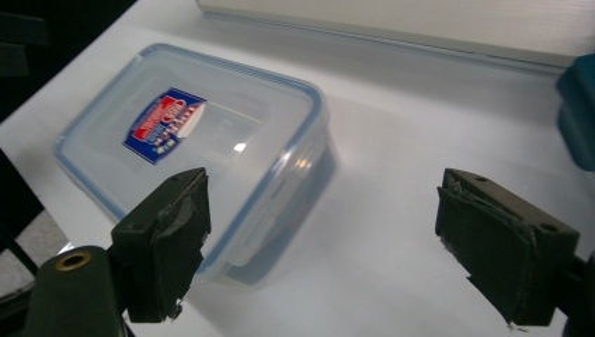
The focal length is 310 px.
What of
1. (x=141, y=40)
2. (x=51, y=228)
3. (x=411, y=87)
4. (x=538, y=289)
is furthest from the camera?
(x=141, y=40)

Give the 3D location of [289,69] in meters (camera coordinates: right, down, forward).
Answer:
(-0.007, -0.094, 0.289)

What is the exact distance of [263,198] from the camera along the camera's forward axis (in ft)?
0.480

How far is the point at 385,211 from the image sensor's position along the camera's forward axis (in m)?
0.195

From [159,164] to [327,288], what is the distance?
4.89 inches

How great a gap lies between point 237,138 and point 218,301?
11.2 centimetres

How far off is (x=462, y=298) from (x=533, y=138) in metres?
0.108

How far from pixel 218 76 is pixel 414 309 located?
182mm

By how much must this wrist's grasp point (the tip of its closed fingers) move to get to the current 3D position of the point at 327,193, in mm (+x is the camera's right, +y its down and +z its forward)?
(13, 11, 102)

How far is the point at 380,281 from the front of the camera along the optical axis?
0.578 feet

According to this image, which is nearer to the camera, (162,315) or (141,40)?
(162,315)

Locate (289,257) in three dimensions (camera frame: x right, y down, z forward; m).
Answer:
(-0.005, 0.059, 0.201)

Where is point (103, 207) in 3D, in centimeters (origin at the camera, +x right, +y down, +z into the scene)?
(-11.6, 2.3, 18.1)

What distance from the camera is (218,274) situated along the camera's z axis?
0.143 meters

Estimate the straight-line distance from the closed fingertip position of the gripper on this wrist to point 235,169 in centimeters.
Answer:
6.3

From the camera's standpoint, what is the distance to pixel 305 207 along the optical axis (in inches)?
8.44

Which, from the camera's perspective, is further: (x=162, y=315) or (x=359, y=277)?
(x=359, y=277)

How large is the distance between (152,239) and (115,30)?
1.688ft

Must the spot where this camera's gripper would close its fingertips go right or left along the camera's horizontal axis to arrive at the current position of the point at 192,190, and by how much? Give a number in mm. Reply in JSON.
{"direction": "left", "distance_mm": 39}

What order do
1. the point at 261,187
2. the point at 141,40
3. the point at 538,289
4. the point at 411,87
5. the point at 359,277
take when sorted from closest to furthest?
the point at 538,289 < the point at 261,187 < the point at 359,277 < the point at 411,87 < the point at 141,40

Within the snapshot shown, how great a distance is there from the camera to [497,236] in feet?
0.238

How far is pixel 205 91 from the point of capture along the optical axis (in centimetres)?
19.6

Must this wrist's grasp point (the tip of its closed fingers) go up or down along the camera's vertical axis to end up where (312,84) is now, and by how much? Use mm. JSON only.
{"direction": "up", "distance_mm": 53}

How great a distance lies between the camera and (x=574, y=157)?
0.134 metres

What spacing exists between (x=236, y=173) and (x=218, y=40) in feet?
0.837

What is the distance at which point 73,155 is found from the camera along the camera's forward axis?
0.213 meters

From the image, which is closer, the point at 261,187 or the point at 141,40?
the point at 261,187
